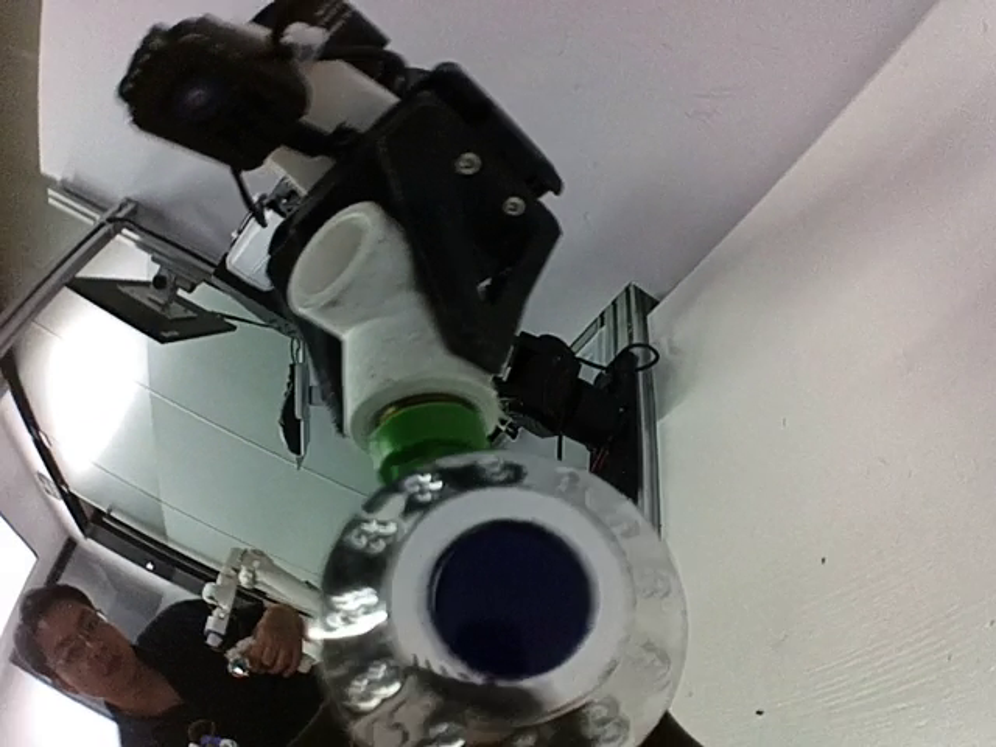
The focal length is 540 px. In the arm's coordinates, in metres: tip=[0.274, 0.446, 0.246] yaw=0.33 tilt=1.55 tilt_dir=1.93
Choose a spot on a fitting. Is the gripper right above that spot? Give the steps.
Fitting: at (377, 319)
Going straight down, the gripper lands at: (958, 702)
Error right in the image ≈ 0.024 m (measured in the arm's xy plane; from this camera angle, the point appears left of the landing spot)
Error up in the image ≈ 0.058 m
Image right, in the arm's axes = (cos(yaw), sin(yaw)) = (cos(0.33), sin(0.33)) = (0.946, 0.324)
Image up, in the arm's axes = (-sin(yaw), cos(yaw)) = (-0.324, 0.946)
Move = error right · image right + error up · image up = 0.024 · (0.946, 0.324) + 0.058 · (-0.324, 0.946) = (0.004, 0.063) m
Target = tip + move = (0.274, 0.446) + (0.004, 0.063) = (0.278, 0.509) m
Length of the move = √(0.004² + 0.063²) = 0.063 m
Lined up (within 0.02 m)? 0.063 ≥ 0.02, so no
